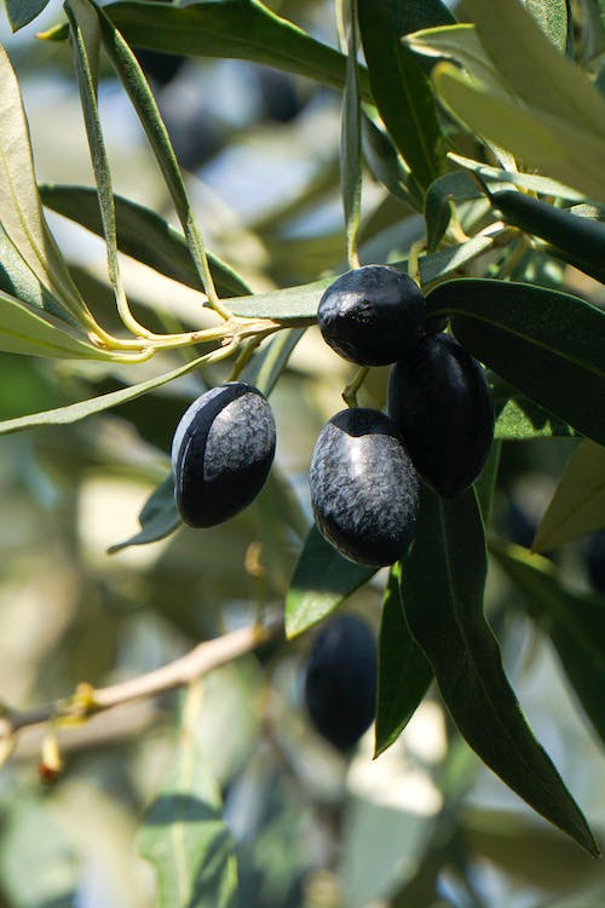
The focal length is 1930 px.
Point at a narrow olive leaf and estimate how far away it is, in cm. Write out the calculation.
Pixel: (478, 656)
Opposite edges: (424, 489), (591, 852)
Size in pixels = √((591 - 424)² + (852 - 489)²) = 400 px
True size ≈ 5.8 cm
Distance from the camera = focal length · true size / size in pixels = 1930 · 5.8 / 400 = 28.0 cm
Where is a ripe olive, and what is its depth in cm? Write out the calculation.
Pixel: (443, 413)
Opposite edges: (428, 335), (456, 494)
Size in pixels = √((456 - 428)² + (494 - 335)²) = 161 px
True size ≈ 2.1 cm
Distance from the camera = focal length · true size / size in pixels = 1930 · 2.1 / 161 = 25.2 cm
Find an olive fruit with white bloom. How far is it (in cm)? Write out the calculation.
Pixel: (363, 487)
Opposite edges: (351, 409), (376, 565)
Size in pixels = √((376 - 351)² + (565 - 409)²) = 158 px
True size ≈ 2.1 cm
Distance from the camera = focal length · true size / size in pixels = 1930 · 2.1 / 158 = 25.7 cm
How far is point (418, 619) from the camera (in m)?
0.280
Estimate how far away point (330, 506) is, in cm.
25.3
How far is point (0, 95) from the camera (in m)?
0.271
